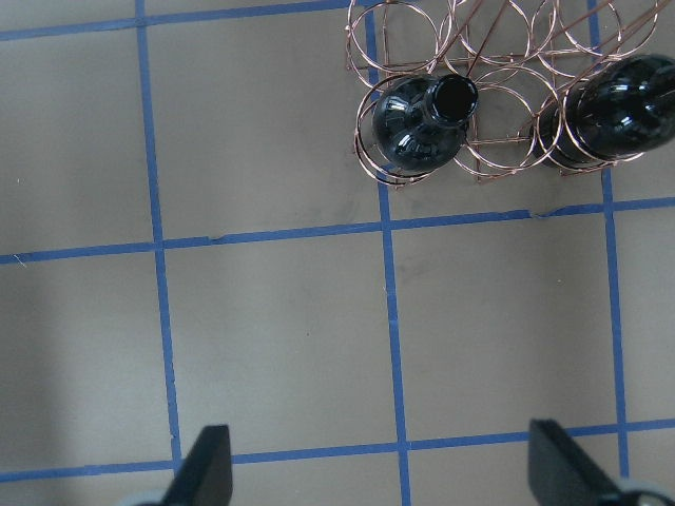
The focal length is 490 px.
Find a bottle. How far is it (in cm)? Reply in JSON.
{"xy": [423, 113], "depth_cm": 29.3}
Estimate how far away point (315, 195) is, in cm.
52.0
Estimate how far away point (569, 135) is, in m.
0.409
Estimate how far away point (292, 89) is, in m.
0.517
